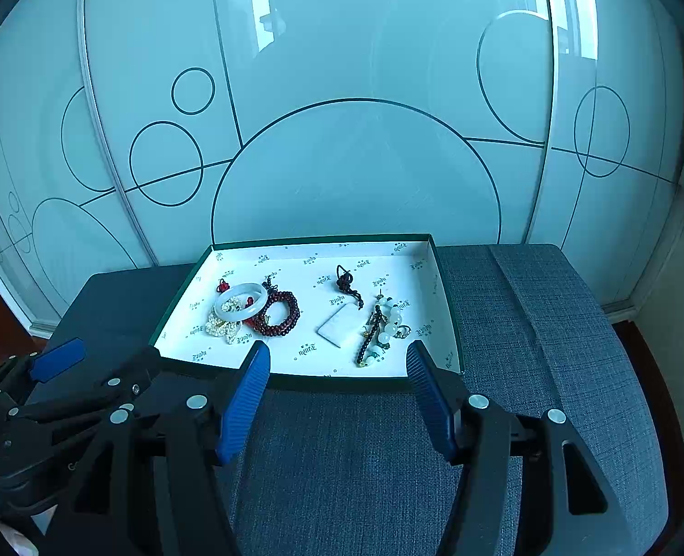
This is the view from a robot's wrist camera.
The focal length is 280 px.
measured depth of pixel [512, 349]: 10.1 inches.
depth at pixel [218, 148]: 13.8 inches.
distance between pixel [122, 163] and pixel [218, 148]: 7.8 inches.
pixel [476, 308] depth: 12.1 inches.
